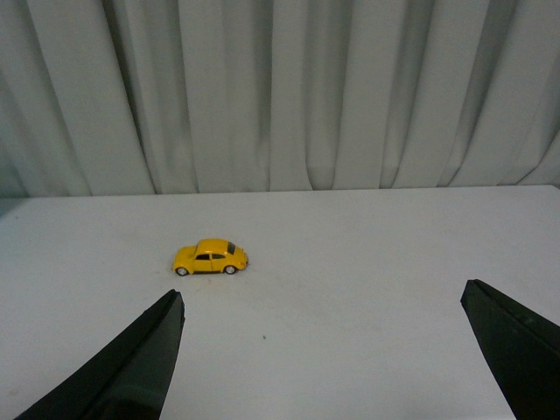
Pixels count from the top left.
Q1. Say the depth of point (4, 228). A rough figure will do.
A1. 65 cm

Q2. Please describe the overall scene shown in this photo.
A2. A small yellow toy car rests on a plain, pale tabletop. Behind the table hangs a light grey curtain with vertical folds. Two dark gripper fingers extend into view from the lower left and lower right.

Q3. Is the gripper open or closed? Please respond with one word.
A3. Open

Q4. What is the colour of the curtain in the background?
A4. Light grey

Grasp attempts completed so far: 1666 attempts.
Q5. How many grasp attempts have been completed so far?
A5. A total of 1666 grasp attempts have been completed so far.

